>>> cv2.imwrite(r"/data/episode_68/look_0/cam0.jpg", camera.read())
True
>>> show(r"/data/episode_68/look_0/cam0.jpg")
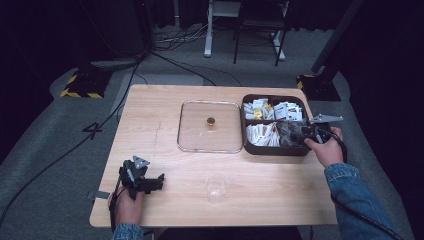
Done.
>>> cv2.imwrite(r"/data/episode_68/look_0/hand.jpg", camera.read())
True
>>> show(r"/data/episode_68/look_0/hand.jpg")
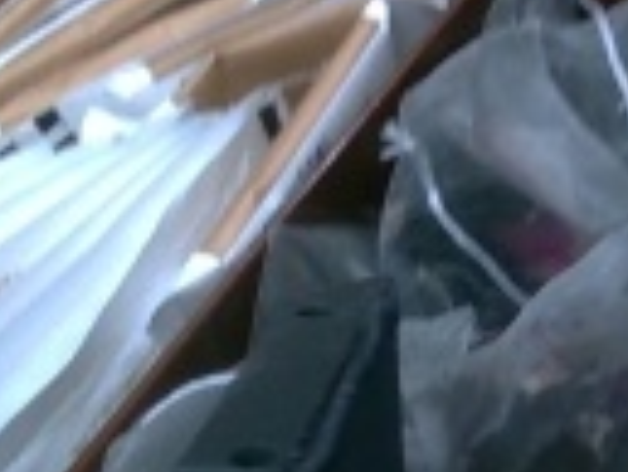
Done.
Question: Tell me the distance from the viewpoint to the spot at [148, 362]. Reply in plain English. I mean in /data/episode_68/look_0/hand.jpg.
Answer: The camera is 14 centimeters from the spot at [148, 362].

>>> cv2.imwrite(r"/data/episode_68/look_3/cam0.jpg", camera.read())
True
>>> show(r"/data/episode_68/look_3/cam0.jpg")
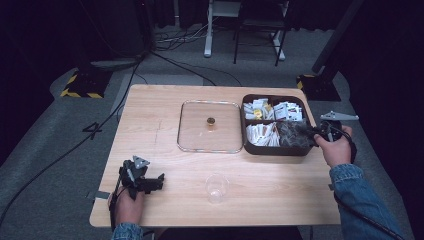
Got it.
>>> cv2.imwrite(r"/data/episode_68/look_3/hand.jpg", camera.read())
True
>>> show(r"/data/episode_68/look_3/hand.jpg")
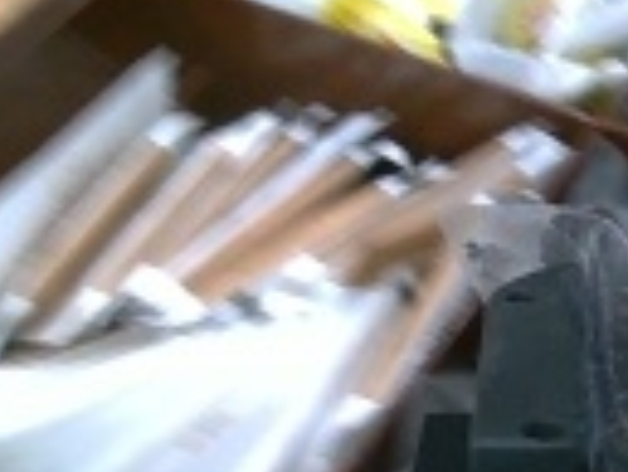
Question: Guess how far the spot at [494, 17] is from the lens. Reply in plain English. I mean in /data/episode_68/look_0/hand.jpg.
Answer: Roughly 16 centimeters from the viewpoint.

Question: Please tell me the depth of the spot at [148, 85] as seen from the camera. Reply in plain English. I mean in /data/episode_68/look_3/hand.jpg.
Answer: It's 26 centimeters away.

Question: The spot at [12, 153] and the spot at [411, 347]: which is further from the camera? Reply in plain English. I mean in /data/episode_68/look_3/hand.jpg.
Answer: It's the spot at [12, 153].

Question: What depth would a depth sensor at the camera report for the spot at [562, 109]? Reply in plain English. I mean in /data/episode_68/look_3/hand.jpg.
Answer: Roughly 21 centimeters from the viewpoint.

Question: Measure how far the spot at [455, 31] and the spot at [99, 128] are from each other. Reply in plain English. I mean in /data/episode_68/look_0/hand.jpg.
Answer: ~5 centimeters

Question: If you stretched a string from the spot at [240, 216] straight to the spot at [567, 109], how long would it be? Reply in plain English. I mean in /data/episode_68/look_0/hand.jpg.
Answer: Straight line: 5 centimeters.

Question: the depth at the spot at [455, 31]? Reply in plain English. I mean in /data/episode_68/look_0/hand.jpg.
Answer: I'd say 16 centimeters.

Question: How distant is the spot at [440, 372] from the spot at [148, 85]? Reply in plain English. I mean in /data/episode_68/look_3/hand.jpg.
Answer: Just about 11 centimeters.

